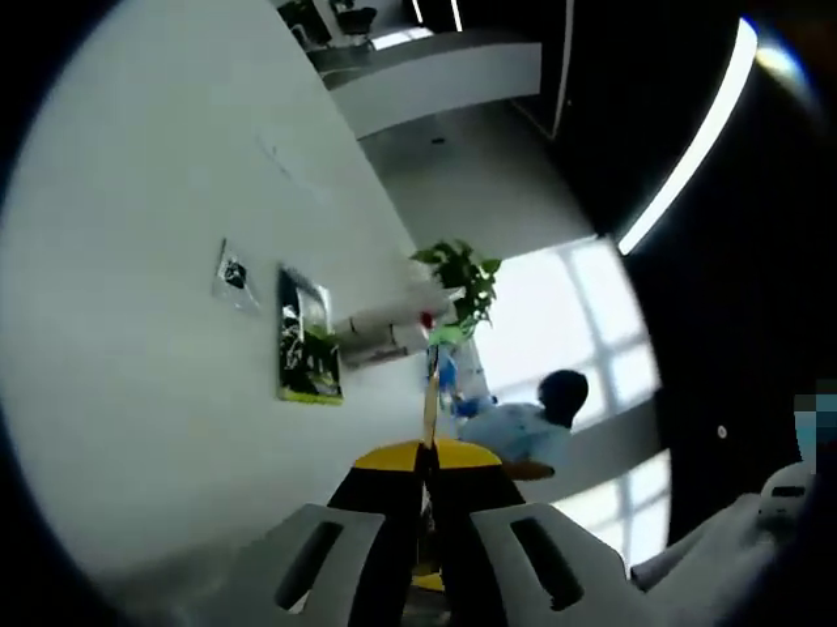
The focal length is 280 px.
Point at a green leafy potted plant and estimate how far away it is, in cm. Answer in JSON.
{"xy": [458, 267], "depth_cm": 102.3}
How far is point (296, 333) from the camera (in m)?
0.267
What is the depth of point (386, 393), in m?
0.488
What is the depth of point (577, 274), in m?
2.363
